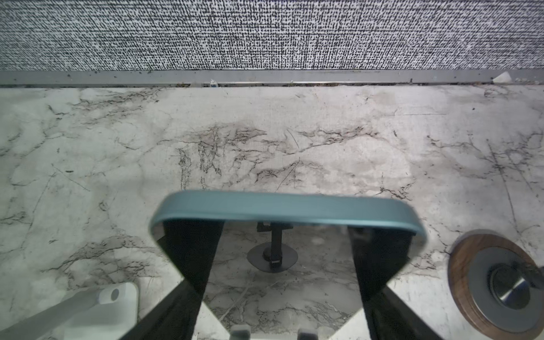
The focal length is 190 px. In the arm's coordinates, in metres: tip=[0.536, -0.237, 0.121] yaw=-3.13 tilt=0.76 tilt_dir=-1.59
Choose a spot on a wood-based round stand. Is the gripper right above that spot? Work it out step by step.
Wood-based round stand: at (478, 242)
Where the gripper would land: (274, 256)
Offset right in the image ≈ 0.211 m
Offset up in the image ≈ 0.013 m
Image right, in the arm's axes = (cos(yaw), sin(yaw)) = (cos(-3.13), sin(-3.13)) = (-1.000, -0.012)
Image up, in the arm's axes = (-sin(yaw), cos(yaw)) = (0.012, -1.000)
Move = offset right × image right + offset up × image up = 0.211 × (-1.000, -0.012) + 0.013 × (0.012, -1.000) = (-0.211, -0.016) m
Goal = tip + move = (0.536, -0.237) + (-0.211, -0.016) = (0.325, -0.253) m
Distance to move = √((-0.211)² + (-0.016)²) = 0.212 m
Lined up (within 0.02 m)? 0.212 ≥ 0.02, so no
